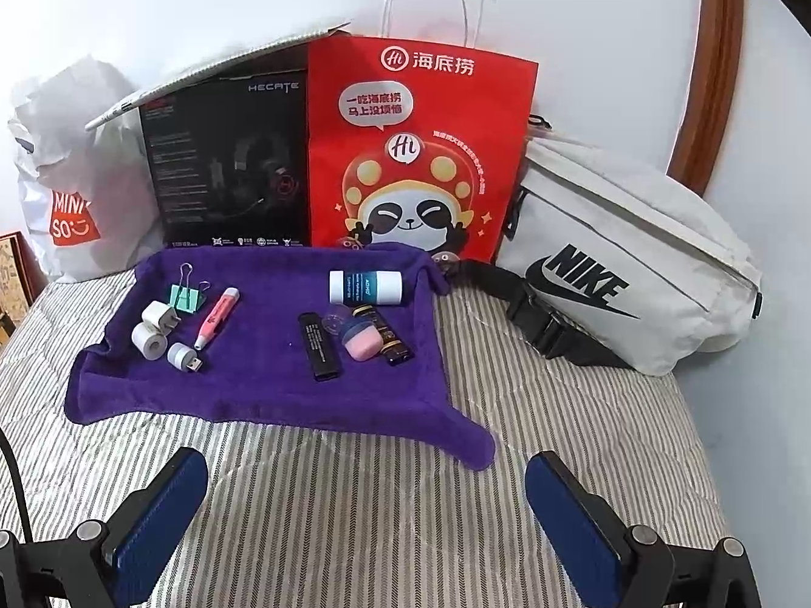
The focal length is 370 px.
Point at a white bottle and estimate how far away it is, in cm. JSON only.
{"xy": [364, 287], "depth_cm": 37.8}
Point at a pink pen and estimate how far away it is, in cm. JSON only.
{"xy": [217, 317], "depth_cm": 36.5}
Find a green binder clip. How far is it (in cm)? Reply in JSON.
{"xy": [187, 297], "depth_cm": 37.9}
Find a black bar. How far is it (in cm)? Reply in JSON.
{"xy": [319, 346], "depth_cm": 34.5}
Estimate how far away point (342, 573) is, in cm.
22.3
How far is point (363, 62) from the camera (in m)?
0.284
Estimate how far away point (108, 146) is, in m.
0.327
